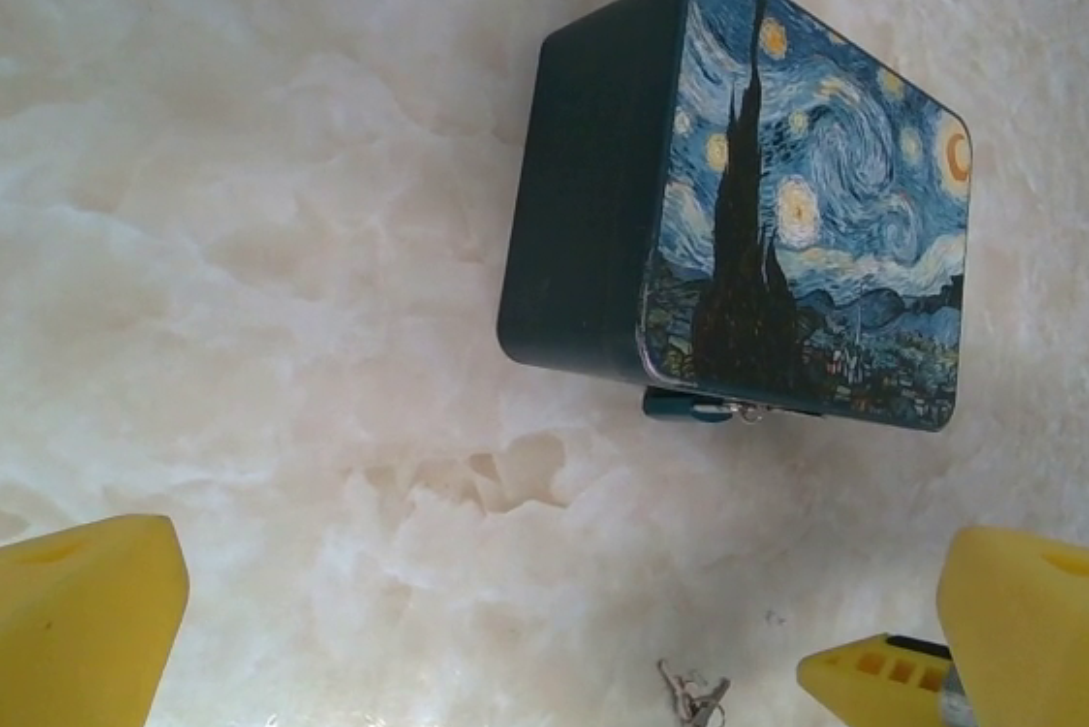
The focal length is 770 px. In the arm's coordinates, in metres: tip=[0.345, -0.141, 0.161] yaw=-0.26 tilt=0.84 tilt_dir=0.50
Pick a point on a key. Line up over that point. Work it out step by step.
Key: at (688, 702)
Where the gripper would land: (224, 442)
Error right in the picture ≈ 0.183 m
Error up in the picture ≈ -0.118 m
Picture right, in the arm's axes = (cos(yaw), sin(yaw)) = (cos(-0.26), sin(-0.26)) = (0.966, -0.257)
Picture up, in the arm's axes = (-sin(yaw), cos(yaw)) = (0.257, 0.966)
Move = error right × picture right + error up × picture up = 0.183 × (0.966, -0.257) + (-0.118) × (0.257, 0.966) = (0.146, -0.161) m
New position = tip + move = (0.345, -0.141) + (0.146, -0.161) = (0.491, -0.302) m
Distance to move = √(0.146² + (-0.161)²) = 0.217 m
Lined up already (within 0.02 m)? 0.217 ≥ 0.02, so no
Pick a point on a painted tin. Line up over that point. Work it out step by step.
Painted tin: at (803, 198)
Where the gripper would land: (224, 442)
Error right in the picture ≈ 0.150 m
Error up in the picture ≈ 0.074 m
Picture right, in the arm's axes = (cos(yaw), sin(yaw)) = (cos(-0.26), sin(-0.26)) = (0.966, -0.257)
Picture up, in the arm's axes = (-sin(yaw), cos(yaw)) = (0.257, 0.966)
Move = error right × picture right + error up × picture up = 0.150 × (0.966, -0.257) + 0.074 × (0.257, 0.966) = (0.164, 0.033) m
New position = tip + move = (0.345, -0.141) + (0.164, 0.033) = (0.509, -0.108) m
Distance to move = √(0.164² + 0.033²) = 0.167 m
Lined up already (within 0.02 m)? 0.167 ≥ 0.02, so no
